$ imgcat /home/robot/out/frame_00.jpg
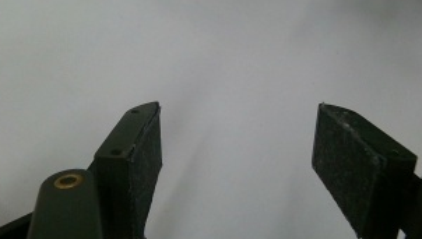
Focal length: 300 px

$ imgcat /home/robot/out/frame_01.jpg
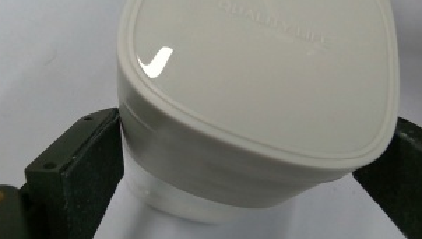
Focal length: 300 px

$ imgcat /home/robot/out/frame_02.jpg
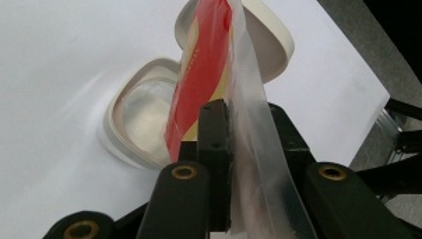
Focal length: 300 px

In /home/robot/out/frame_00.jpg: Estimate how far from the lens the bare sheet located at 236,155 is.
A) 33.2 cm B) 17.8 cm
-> B) 17.8 cm
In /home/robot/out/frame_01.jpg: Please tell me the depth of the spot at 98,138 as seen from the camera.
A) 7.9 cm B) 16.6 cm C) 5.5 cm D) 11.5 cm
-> A) 7.9 cm
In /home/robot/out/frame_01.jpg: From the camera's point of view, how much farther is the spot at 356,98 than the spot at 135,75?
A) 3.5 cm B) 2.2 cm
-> B) 2.2 cm
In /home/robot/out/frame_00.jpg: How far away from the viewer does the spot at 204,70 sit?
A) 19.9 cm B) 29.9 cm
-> A) 19.9 cm
